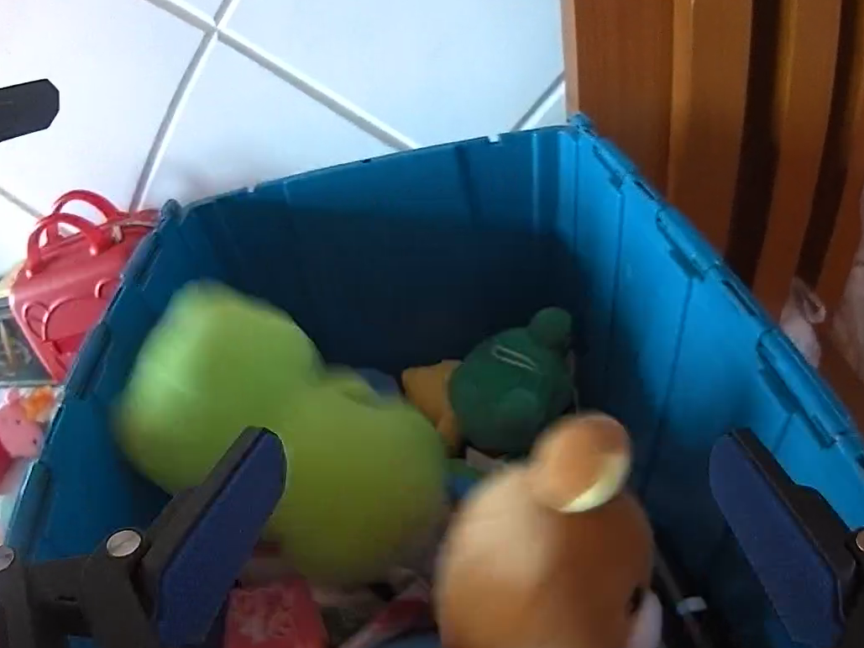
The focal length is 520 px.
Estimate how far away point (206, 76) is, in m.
0.565
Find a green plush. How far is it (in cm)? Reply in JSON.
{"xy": [515, 379], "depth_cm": 42.6}
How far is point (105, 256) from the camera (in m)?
0.515
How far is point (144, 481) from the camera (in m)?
0.263
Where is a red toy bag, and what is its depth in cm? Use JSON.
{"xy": [63, 287], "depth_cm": 50.4}
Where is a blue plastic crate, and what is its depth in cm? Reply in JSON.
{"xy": [399, 261], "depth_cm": 49.4}
